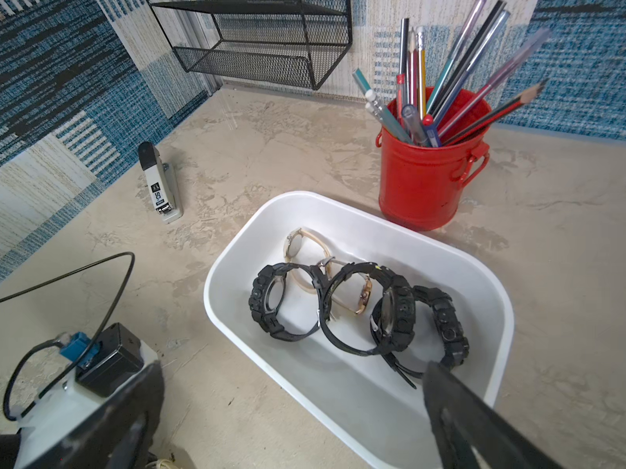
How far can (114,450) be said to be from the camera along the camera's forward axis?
0.069m

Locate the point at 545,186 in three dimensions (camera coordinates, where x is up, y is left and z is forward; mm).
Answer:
(54, -278, 339)

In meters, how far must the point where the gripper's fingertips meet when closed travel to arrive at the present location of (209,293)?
0.186

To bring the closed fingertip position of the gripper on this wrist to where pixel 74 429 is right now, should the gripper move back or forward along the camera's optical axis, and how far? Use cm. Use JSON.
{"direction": "back", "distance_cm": 3.3}

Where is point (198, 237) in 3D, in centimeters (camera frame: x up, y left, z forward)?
(-0.4, 17.3, 38.6)

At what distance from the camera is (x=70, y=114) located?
47.5cm

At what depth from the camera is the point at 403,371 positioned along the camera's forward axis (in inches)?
9.42

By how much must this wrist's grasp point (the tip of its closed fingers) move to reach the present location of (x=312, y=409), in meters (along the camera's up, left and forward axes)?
(-0.066, -0.006, 0.093)

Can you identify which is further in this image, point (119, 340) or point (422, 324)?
point (422, 324)

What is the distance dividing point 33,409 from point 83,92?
541mm

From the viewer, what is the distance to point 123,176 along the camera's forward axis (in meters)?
0.512

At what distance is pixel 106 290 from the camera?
0.360m

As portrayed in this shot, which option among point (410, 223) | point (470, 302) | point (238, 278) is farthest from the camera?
point (410, 223)

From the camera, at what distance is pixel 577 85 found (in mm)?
366

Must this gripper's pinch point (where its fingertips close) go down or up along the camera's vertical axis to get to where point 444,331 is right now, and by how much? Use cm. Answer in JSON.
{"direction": "down", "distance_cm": 2.4}

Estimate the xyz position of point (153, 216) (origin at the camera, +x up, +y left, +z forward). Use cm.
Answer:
(2.9, 27.3, 42.9)

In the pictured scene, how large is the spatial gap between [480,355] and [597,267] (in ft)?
0.538

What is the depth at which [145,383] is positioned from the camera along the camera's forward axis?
0.268 feet

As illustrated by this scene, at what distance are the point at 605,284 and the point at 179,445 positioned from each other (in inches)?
16.86

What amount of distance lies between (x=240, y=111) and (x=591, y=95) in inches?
22.27

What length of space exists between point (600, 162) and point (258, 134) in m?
0.493

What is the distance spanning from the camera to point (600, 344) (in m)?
0.245

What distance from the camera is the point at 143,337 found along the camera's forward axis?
0.311 m

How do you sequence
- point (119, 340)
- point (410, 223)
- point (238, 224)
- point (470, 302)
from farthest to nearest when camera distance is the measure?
point (238, 224) → point (410, 223) → point (470, 302) → point (119, 340)

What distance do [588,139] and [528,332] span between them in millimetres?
278

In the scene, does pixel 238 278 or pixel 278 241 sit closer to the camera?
pixel 238 278

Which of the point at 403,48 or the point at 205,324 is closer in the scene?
the point at 403,48
